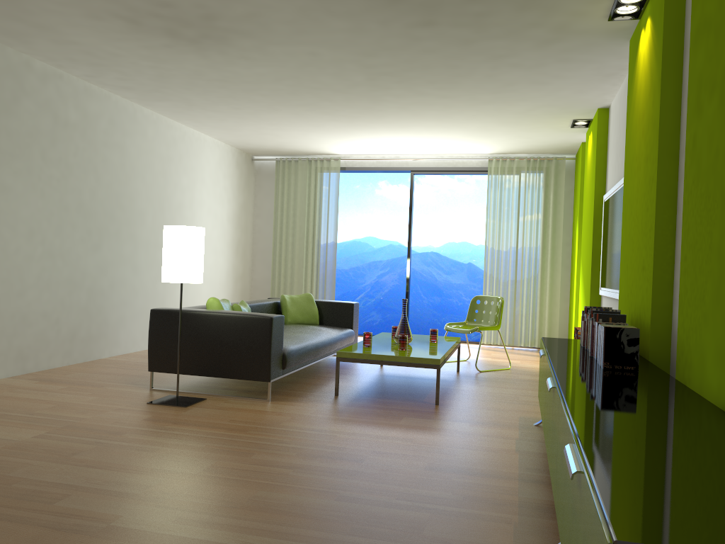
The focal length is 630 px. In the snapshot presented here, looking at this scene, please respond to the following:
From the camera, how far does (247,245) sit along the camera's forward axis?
944 centimetres

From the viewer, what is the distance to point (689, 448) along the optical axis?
62.0 inches

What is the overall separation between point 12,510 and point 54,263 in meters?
3.52

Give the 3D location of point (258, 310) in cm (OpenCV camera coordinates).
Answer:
(-103, 38, 620)

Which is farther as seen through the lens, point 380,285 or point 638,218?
point 380,285

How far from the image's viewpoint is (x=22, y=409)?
13.3 ft

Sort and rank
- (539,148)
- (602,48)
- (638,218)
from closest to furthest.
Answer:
(638,218) < (602,48) < (539,148)

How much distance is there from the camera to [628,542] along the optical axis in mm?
1003

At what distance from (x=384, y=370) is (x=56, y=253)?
322cm

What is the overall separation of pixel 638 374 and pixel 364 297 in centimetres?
1252

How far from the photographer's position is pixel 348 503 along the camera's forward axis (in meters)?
2.66

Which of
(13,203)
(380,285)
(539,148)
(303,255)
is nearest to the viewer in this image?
(13,203)

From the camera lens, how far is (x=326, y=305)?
22.6 feet

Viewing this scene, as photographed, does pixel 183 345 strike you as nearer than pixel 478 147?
Yes

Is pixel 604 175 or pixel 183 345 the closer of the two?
pixel 183 345

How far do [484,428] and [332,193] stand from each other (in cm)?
570

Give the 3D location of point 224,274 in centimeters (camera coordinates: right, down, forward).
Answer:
(-192, 3, 875)

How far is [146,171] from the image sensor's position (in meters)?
6.85

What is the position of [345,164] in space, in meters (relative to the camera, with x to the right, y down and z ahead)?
(-0.25, -1.58, 9.26)

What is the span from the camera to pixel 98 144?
19.8 feet

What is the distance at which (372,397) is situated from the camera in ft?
16.0

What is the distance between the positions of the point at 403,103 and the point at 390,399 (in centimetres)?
296

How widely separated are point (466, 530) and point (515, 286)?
6385 millimetres
